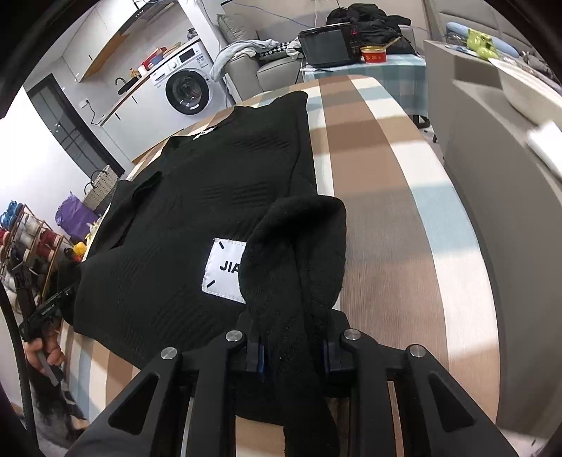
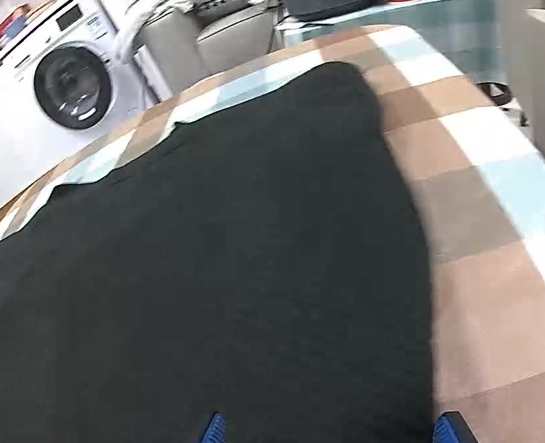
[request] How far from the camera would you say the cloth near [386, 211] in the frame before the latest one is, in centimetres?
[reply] 16.6 centimeters
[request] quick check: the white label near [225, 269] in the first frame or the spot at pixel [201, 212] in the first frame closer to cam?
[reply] the white label near [225, 269] in the first frame
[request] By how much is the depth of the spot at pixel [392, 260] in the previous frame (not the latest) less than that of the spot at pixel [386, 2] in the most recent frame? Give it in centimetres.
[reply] 92.8 centimeters
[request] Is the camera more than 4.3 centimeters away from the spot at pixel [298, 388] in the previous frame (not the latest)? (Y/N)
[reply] Y
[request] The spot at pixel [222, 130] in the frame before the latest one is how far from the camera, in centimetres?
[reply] 35.3 centimeters
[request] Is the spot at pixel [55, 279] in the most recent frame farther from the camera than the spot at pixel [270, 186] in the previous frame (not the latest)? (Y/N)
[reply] Y
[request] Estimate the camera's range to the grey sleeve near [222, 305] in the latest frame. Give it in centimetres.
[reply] 21.5 centimeters
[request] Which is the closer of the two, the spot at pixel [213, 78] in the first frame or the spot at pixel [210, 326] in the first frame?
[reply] the spot at pixel [210, 326] in the first frame
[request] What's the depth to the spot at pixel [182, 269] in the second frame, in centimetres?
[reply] 25.3 centimeters
